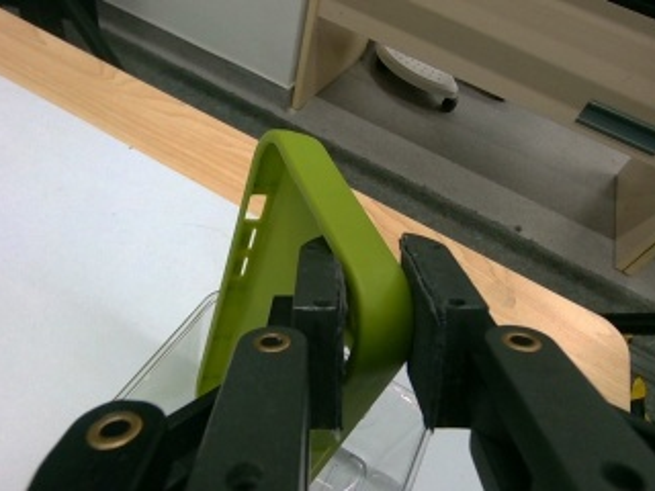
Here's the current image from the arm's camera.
Q: How much farther off is the spot at (x=39, y=33) than the spot at (x=35, y=316)?
[a] 41.1 cm
[b] 20.7 cm
[c] 10.5 cm
A: [b] 20.7 cm
Q: Estimate the camera's range to the spot at (x=367, y=338).
[a] 8.5 cm
[b] 4.3 cm
[c] 2.2 cm
[d] 1.1 cm
A: [a] 8.5 cm
Q: I'd like the distance from the camera to the spot at (x=377, y=142).
[a] 154.0 cm
[b] 74.6 cm
A: [a] 154.0 cm
Q: Looking at this photo, what's the depth of the spot at (x=193, y=373)?
[a] 2.5 cm
[b] 22.9 cm
[c] 5.2 cm
[d] 10.9 cm
A: [b] 22.9 cm
Q: Camera distance of the spot at (x=508, y=242)?
[a] 134.4 cm
[b] 32.4 cm
[c] 66.0 cm
A: [a] 134.4 cm
